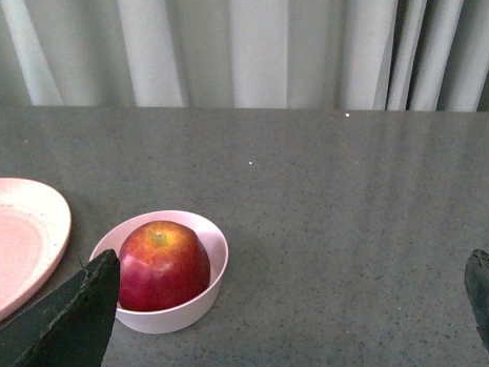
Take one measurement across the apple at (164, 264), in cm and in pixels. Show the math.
Physical size ≈ 7.1 cm
Endpoints: (164, 221), (164, 308)
Size in pixels = 308 − 221 = 87 px
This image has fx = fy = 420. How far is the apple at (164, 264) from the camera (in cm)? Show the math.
Depth = focal length × physical size ÷ size in pixels = 420 × 7.1 ÷ 87 = 34.3 cm
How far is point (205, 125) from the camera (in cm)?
67.4
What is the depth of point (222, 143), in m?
0.63
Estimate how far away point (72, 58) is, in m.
0.70
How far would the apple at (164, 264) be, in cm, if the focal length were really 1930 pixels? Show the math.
Depth = focal length × physical size ÷ size in pixels = 1930 × 7.1 ÷ 87 = 157.5 cm
